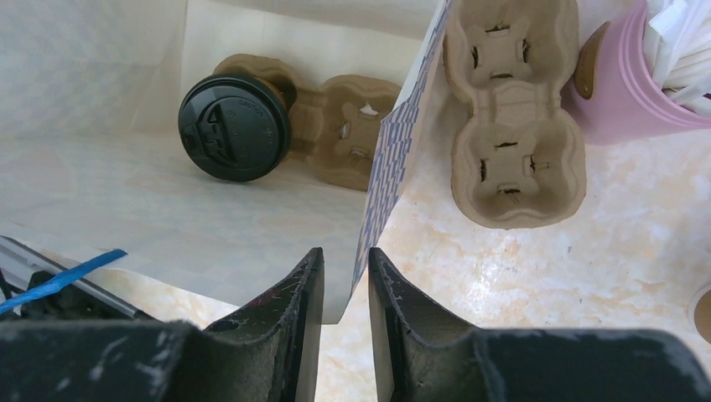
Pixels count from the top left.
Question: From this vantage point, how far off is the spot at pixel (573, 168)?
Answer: I'd say 30.0 cm.

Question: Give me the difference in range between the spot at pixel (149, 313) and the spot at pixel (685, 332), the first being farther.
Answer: Roughly 10.0 cm farther from the camera.

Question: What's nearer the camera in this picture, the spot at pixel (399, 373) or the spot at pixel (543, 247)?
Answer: the spot at pixel (399, 373)

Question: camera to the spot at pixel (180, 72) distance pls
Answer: Close to 39.0 cm.

